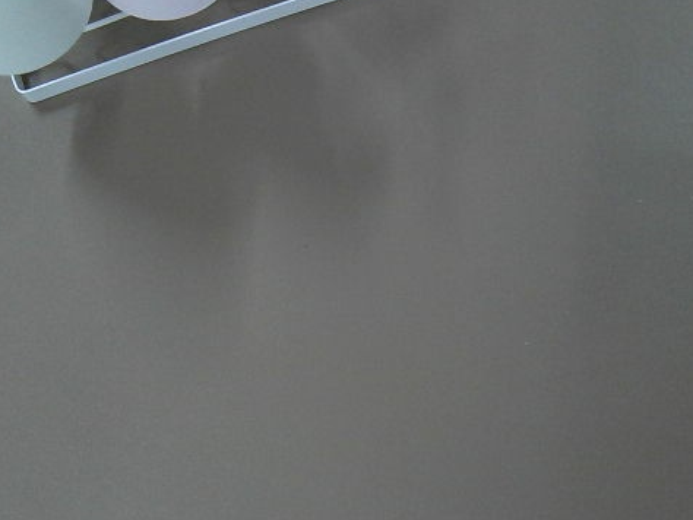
How far from the cup rack near (205, 24) is the point at (385, 342)?
1. 0.362 m
2. 0.134 m
3. 0.081 m
4. 0.220 m
4
Need depth of the cup rack near (205, 24) from the camera.
1. 0.288 m
2. 0.198 m
3. 0.417 m
3
What depth would a depth sensor at the camera report for the point at (420, 476)?
1. 0.088 m
2. 0.792 m
3. 0.381 m
4. 0.183 m
3
How far apart, point to point, are the point at (259, 246) and the point at (284, 456)?
1. 0.521 m
2. 0.122 m
3. 0.321 m
4. 0.198 m
2
What's the camera's distance to the point at (214, 228)?
1. 0.630 m
2. 0.255 m
3. 0.162 m
4. 0.401 m
4
From the camera's point of view, is the point at (385, 342) more than 0.3 m away?
1. No
2. Yes
2
